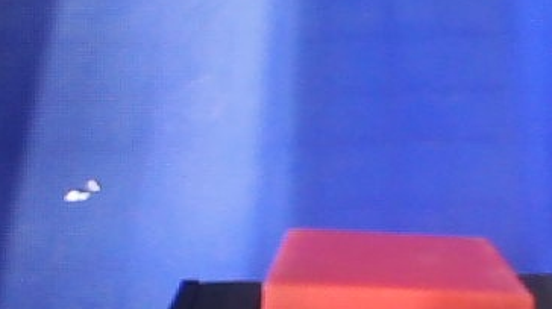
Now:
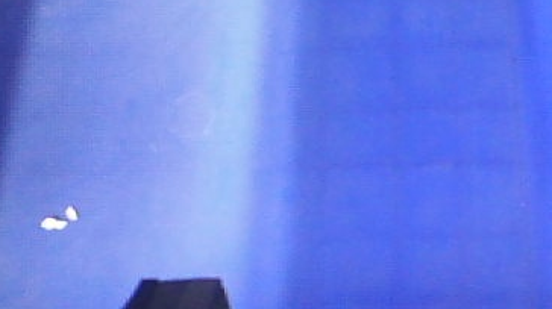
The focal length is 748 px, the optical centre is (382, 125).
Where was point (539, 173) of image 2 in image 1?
[522, 147]
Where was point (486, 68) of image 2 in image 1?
[473, 55]
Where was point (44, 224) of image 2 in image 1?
[68, 196]
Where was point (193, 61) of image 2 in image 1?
[204, 50]
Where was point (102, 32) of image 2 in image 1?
[120, 25]
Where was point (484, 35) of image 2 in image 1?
[471, 25]
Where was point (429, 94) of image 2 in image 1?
[422, 78]
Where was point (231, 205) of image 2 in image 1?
[240, 178]
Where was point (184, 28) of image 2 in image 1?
[195, 20]
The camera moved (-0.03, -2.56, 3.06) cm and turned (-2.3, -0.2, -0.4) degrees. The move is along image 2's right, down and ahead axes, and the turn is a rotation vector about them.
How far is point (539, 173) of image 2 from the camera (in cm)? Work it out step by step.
Match in image 1: (522, 147)
Lens distortion: small
With the camera's turn undone = (522, 147) rotated by (2.3, 0.2, 0.4) degrees = (525, 118)
Shift in y = 118 - 173 = -55 px
Pixels from centre = 118 - 125 = -7 px
Depth = (focal length * move down - pixels from centre * move ahead) / shift = (748 * (-2.56) - (-7) * 3.06) / (-55) = (-1914.88 - (-21.42)) / (-55) = -1893.46 / (-55) = 34.4 cm
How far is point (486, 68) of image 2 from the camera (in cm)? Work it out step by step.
Match in image 1: (473, 55)
Lens distortion: small
With the camera's turn undone = (473, 55) rotated by (2.3, 0.2, 0.4) degrees = (477, 25)
Shift in y = 25 - 68 = -43 px
Pixels from centre = 25 - 125 = -100 px
Depth = (focal length * move down - pixels from centre * move ahead) / shift = (748 * (-2.56) - (-100) * 3.06) / (-43) = (-1914.88 - (-306)) / (-43) = -1608.88 / (-43) = 37.4 cm
